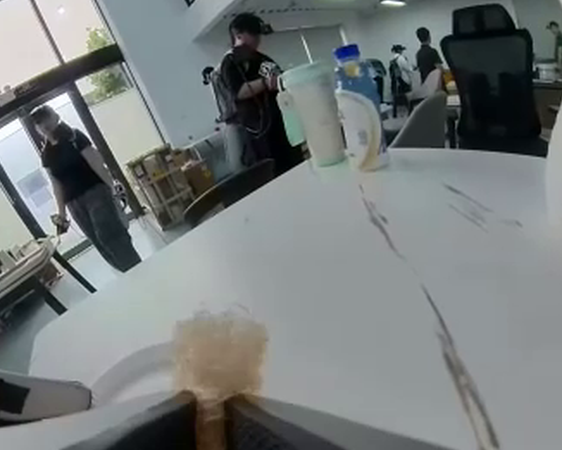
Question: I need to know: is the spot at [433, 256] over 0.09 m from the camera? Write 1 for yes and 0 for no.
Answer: 1

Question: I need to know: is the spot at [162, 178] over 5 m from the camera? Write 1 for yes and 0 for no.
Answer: 0

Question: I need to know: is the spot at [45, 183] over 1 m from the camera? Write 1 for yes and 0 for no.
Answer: 1

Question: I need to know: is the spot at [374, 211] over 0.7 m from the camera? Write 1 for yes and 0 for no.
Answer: 0

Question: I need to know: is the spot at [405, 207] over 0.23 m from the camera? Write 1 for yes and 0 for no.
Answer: 1

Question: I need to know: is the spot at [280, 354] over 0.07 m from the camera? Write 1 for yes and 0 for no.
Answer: 1

